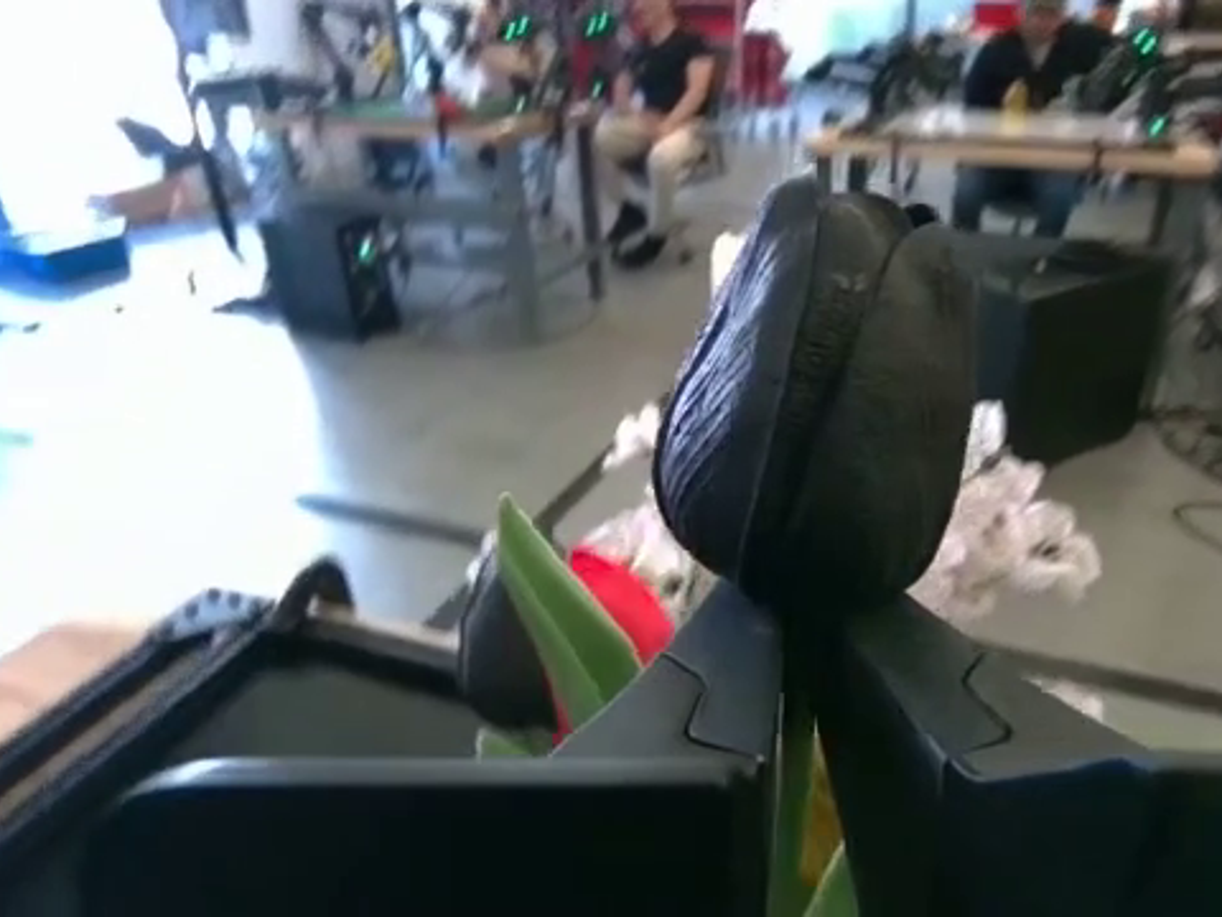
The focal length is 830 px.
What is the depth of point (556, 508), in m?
2.317
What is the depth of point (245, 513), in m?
2.310
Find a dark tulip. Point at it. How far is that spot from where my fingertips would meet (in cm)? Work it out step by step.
Where the fingertips would meet: at (811, 592), depth ~ 10.9 cm
Dark tulip: at (805, 472), depth ~ 8.6 cm
Ahead = object depth - fingertip depth = 8.6 - 10.9 = -2.3 cm
Right of the fingertips ~ -0.3 cm
Down from the fingertips ~ -1.6 cm
Total distance = sqrt(ahead**2 + right**2 + down**2) = sqrt((-2.3)**2 + (-0.3)**2 + (-1.6)**2) = 2.8 cm
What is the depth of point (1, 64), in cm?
370.5
